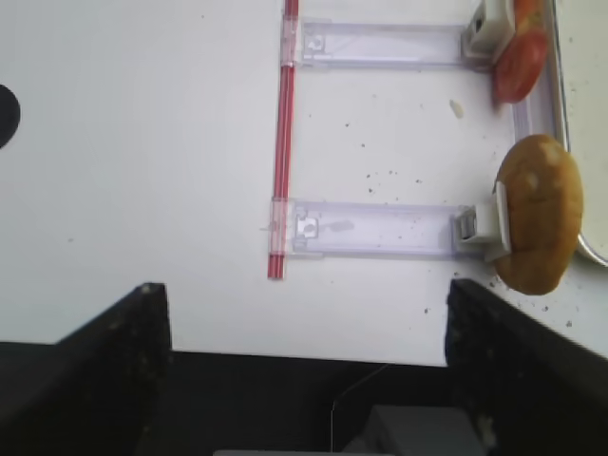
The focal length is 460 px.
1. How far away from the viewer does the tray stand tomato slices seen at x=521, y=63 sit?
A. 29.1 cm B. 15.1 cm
A
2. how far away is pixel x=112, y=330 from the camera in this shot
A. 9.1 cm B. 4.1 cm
A
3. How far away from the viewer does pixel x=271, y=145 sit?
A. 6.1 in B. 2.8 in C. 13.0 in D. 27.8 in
C
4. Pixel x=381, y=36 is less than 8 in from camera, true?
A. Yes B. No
B
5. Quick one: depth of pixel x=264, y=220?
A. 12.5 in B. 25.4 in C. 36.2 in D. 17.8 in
A
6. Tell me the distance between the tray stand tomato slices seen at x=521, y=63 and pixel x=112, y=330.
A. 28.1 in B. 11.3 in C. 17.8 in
B
